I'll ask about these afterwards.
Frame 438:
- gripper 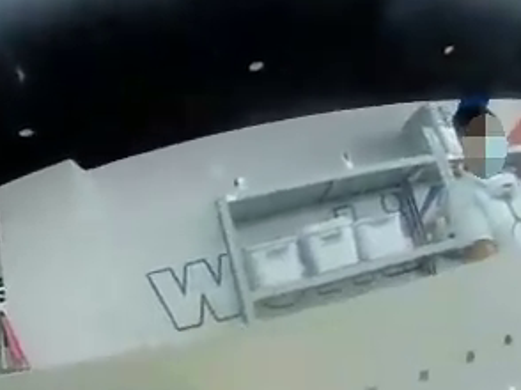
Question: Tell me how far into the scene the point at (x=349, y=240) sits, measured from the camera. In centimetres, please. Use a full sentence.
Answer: Seen from the camera, the point at (x=349, y=240) lies at a depth of 202 cm.

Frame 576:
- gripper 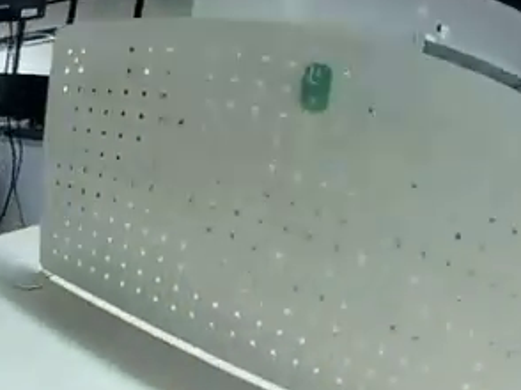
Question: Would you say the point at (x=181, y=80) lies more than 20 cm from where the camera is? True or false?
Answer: true

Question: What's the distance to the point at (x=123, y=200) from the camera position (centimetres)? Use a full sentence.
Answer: From where the picture was taken, the point at (x=123, y=200) is about 41 cm away.

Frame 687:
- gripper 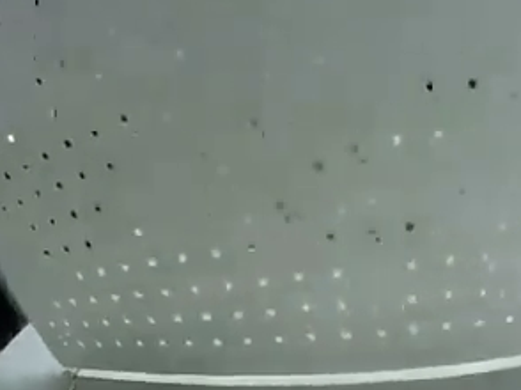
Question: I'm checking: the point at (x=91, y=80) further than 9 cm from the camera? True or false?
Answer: true

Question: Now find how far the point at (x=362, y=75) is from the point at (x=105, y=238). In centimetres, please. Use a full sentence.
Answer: The real-world distance between the point at (x=105, y=238) and the point at (x=362, y=75) is approximately 21 cm.

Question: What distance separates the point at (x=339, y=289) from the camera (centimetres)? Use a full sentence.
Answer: From the lens, the point at (x=339, y=289) is about 24 cm away.

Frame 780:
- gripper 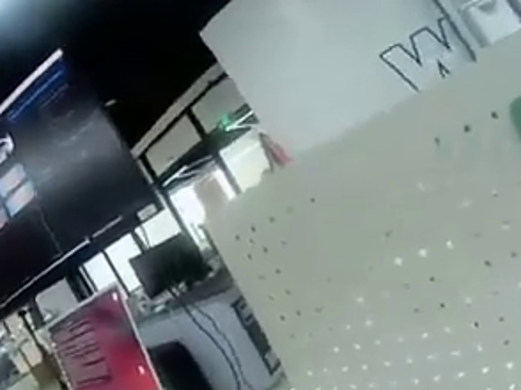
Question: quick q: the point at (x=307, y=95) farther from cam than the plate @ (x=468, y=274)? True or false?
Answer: true

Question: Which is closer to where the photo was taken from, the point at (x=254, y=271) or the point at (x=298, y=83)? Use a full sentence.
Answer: Of the point at (x=254, y=271) and the point at (x=298, y=83), the camera is closer to the point at (x=254, y=271).

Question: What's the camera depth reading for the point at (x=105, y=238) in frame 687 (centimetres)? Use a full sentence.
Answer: The point at (x=105, y=238) in frame 687 is at a depth of 26 cm.

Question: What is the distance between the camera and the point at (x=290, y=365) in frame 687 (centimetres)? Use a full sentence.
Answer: The point at (x=290, y=365) in frame 687 has a depth from the camera of 27 cm.

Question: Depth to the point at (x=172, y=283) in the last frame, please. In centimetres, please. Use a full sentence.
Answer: In camera coordinates, the point at (x=172, y=283) in the last frame has a depth of 285 cm.

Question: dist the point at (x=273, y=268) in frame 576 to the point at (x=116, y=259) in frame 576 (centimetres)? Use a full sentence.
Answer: Measured in 3D, the distance from the point at (x=273, y=268) in frame 576 to the point at (x=116, y=259) in frame 576 is 20 cm.

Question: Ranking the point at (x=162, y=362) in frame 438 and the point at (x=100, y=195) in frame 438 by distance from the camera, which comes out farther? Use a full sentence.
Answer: Depth comparison of the point at (x=162, y=362) in frame 438 and the point at (x=100, y=195) in frame 438: the farther is the point at (x=100, y=195) in frame 438.

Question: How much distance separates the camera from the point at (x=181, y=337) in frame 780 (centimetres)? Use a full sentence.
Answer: The point at (x=181, y=337) in frame 780 has a depth from the camera of 248 cm.

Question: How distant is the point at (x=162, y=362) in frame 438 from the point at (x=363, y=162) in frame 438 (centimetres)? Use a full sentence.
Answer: A straight line from the point at (x=363, y=162) in frame 438 to the point at (x=162, y=362) in frame 438 would be 293 cm long.

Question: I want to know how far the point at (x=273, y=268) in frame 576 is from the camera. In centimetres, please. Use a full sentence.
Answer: The estimated depth of the point at (x=273, y=268) in frame 576 from the camera is 36 cm.

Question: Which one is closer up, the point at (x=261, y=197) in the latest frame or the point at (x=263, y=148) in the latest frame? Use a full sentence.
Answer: Looking at the point at (x=261, y=197) in the latest frame and the point at (x=263, y=148) in the latest frame, what sits nearer the lens is the point at (x=261, y=197) in the latest frame.

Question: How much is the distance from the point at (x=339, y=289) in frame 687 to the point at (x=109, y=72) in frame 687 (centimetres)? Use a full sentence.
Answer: The direct distance between the point at (x=339, y=289) in frame 687 and the point at (x=109, y=72) in frame 687 works out to 20 cm.

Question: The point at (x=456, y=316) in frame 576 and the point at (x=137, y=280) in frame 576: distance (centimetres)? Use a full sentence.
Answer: The distance from the point at (x=456, y=316) in frame 576 to the point at (x=137, y=280) in frame 576 is 35 cm.

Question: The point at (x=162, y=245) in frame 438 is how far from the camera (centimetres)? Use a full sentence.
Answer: The point at (x=162, y=245) in frame 438 appears at a camera distance of 261 cm.

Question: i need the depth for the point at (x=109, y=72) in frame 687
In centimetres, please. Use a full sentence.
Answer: The picture puts the point at (x=109, y=72) in frame 687 at a depth of 21 cm.

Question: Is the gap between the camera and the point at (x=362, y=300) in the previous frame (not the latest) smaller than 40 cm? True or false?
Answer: true

